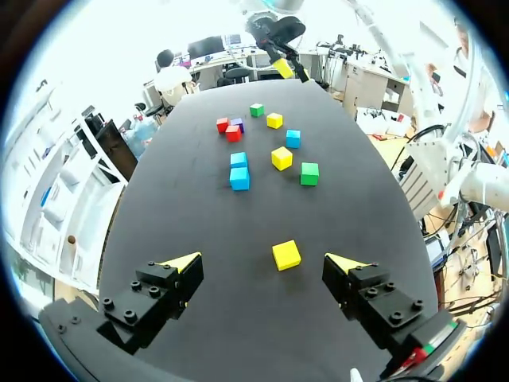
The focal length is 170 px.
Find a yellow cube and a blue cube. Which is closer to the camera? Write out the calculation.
Yellow cube: at (285, 252), depth ≈ 20.8 cm
Blue cube: at (239, 175), depth ≈ 29.0 cm
Compare the depths: 20.8 < 29.0
Closer: yellow cube
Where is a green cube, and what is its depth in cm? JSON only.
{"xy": [310, 173], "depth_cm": 28.2}
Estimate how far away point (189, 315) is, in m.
0.181
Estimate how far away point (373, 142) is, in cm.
153.8
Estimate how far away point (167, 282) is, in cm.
6.2
